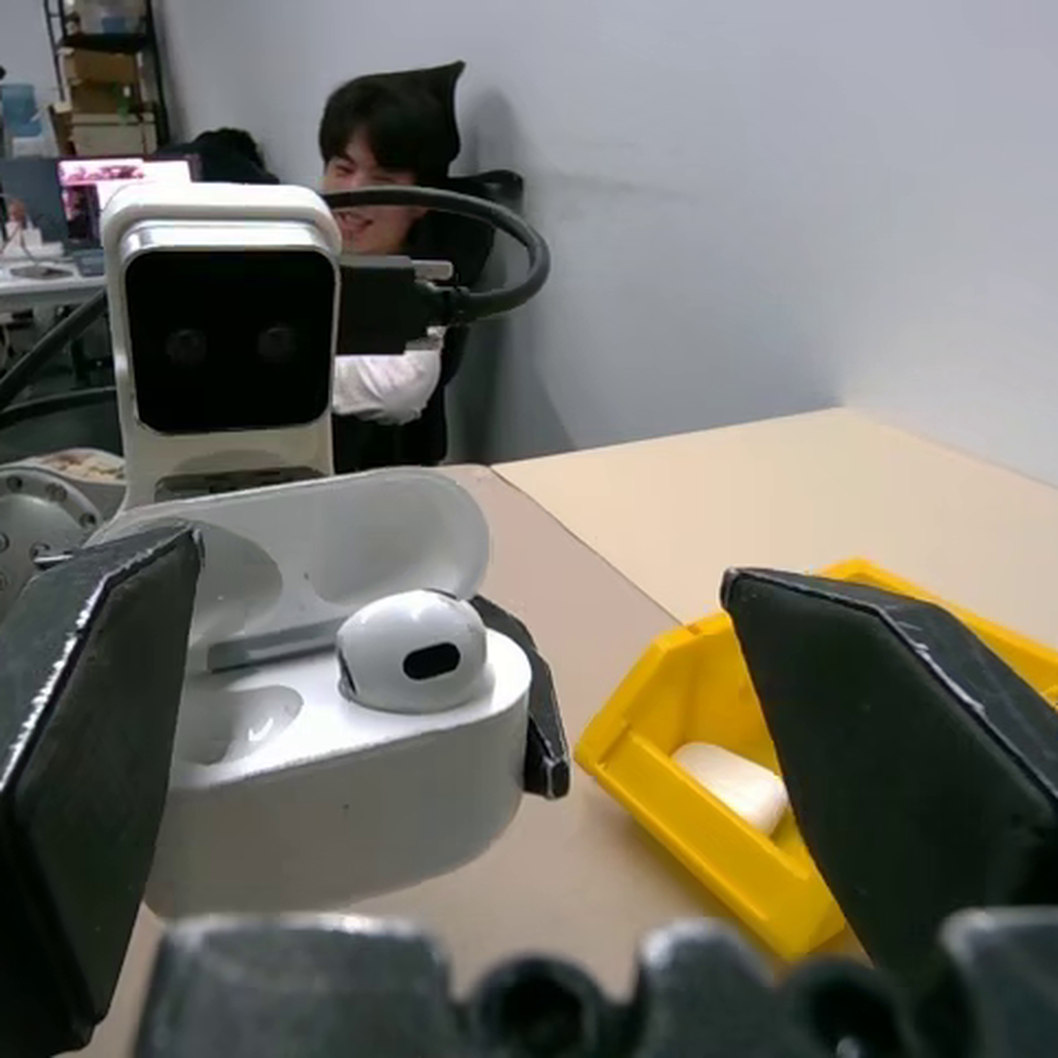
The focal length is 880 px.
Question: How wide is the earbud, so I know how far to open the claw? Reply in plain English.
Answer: I'd put it at 18 millimetres.

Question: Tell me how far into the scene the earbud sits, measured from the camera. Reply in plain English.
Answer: Close to 100 millimetres.

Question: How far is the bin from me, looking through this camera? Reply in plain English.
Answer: The depth is 325 millimetres.

